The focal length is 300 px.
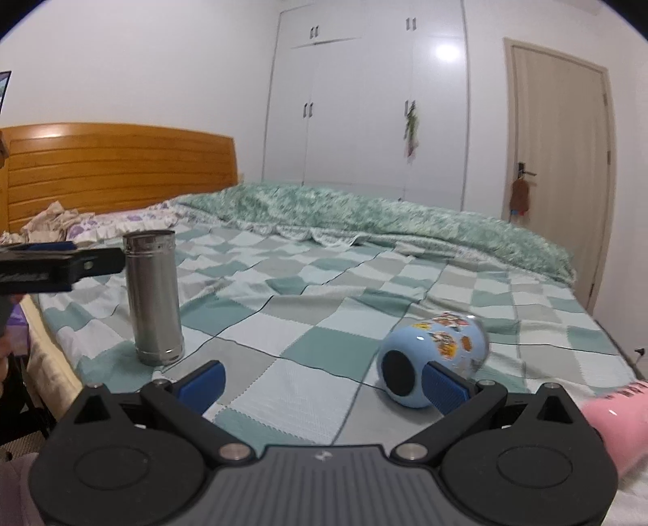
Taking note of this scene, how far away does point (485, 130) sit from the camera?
165.4 cm

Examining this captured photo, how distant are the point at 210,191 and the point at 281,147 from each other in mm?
835

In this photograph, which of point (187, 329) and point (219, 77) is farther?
point (219, 77)

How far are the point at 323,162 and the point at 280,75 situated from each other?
99.0 centimetres

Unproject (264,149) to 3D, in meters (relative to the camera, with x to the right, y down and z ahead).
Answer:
(-0.540, -1.286, 2.447)

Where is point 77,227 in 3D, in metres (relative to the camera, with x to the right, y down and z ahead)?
(-0.928, -0.247, 0.827)

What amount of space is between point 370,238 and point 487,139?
148.1 centimetres

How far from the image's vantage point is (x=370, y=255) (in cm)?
86.4

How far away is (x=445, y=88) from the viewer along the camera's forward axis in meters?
1.672

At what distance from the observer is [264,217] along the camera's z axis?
1.223 meters

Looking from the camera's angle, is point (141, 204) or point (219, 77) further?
point (219, 77)

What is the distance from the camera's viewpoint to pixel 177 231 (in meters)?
1.017

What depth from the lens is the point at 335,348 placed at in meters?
0.368

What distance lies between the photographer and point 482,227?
90.3 cm

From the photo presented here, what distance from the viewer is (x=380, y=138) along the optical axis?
2.002m

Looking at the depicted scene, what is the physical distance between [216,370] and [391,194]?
2.178 m

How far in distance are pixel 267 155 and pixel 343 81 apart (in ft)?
3.071

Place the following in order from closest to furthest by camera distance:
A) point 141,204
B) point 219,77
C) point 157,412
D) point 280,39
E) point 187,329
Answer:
point 157,412
point 187,329
point 141,204
point 219,77
point 280,39

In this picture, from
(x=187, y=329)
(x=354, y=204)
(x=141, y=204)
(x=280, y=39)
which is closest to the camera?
(x=187, y=329)

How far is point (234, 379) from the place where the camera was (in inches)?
11.38

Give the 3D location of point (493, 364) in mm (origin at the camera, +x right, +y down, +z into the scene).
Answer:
(216, 92, 336)

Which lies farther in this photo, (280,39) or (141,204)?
(280,39)

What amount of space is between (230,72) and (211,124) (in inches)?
19.71
